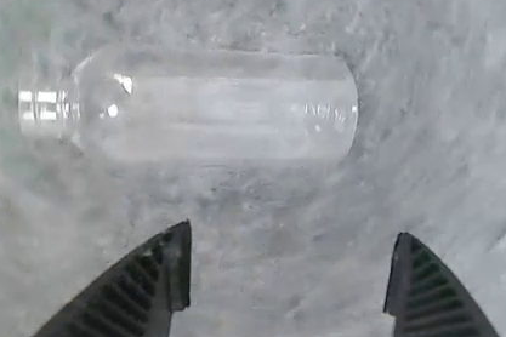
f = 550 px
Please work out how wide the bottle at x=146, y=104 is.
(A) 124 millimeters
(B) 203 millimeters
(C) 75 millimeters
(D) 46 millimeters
(D)
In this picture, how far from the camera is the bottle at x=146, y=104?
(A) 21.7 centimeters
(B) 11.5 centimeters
(A)
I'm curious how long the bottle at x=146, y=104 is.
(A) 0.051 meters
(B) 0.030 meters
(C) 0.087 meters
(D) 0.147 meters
(D)
